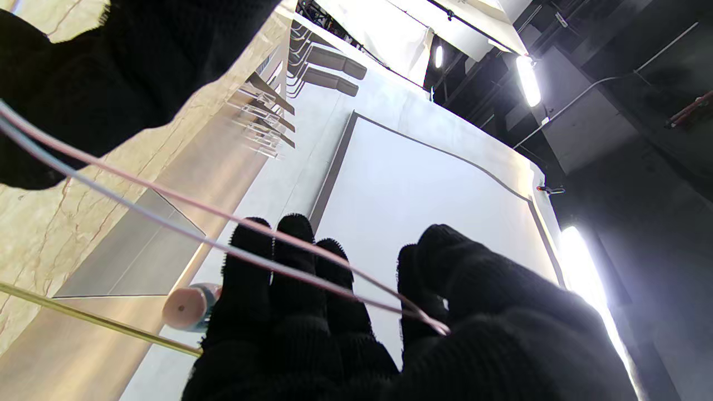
[request] distance camera the surface at (641, 254)
Reply in plain English.
[reply] The surface at (641, 254) lies at roughly 82.4 inches from the camera.
[request] How far is the surface at (641, 254) located from the gold bar at (94, 319)? Reply in plain English.
[reply] The straight-line distance between the surface at (641, 254) and the gold bar at (94, 319) is 113.9 inches.
[request] Distance to the surface at (678, 220) exceeds distance to the gold bar at (94, 319) by how much? Reply in plain English.
[reply] The extra depth of the surface at (678, 220) over the gold bar at (94, 319) is 69.9 inches.
[request] Any idea how far the surface at (73, 108) is from the surface at (678, 220)? Reply in plain English.
[reply] Straight-line distance, the surface at (73, 108) to the surface at (678, 220): 113.4 inches.
[request] Relative to the surface at (8, 260), how far back does the surface at (568, 76) sit? Reply in plain English.
[reply] The camera's distance to the surface at (568, 76) is greater than its distance to the surface at (8, 260) by 119.0 inches.
[request] In terms of distance from the camera, does the surface at (73, 108) exceed the surface at (317, 225)? Reply YES or NO.
[reply] NO
